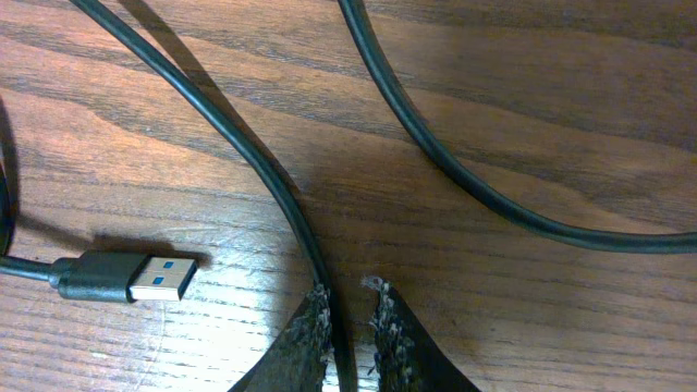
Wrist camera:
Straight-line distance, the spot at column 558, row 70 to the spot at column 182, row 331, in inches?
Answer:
4.9 inches
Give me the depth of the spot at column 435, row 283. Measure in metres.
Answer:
0.096 metres
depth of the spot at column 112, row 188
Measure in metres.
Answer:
0.100 metres
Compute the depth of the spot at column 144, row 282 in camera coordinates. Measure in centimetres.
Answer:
9.0 centimetres
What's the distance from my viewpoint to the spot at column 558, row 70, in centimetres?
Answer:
9.1 centimetres
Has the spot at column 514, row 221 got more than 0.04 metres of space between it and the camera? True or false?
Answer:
True
